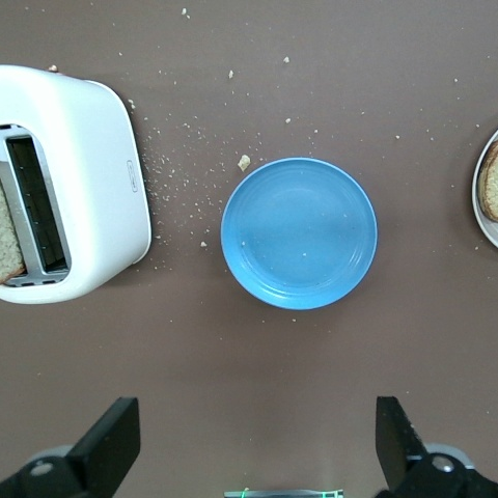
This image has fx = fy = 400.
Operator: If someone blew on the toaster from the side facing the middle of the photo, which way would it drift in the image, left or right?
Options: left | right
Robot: left
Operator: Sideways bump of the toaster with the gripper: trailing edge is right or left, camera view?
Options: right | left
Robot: right
